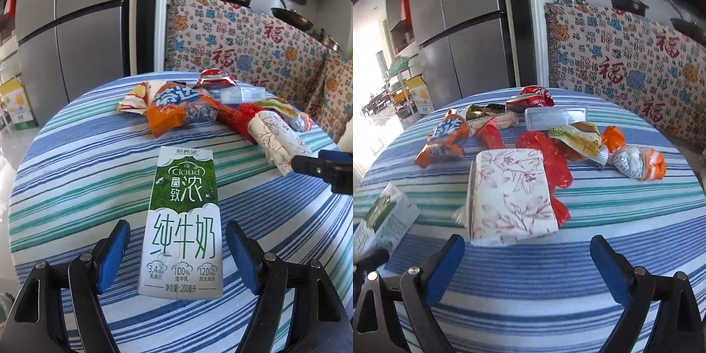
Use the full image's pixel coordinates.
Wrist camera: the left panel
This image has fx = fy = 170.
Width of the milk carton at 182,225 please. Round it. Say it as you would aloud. Five centimetres
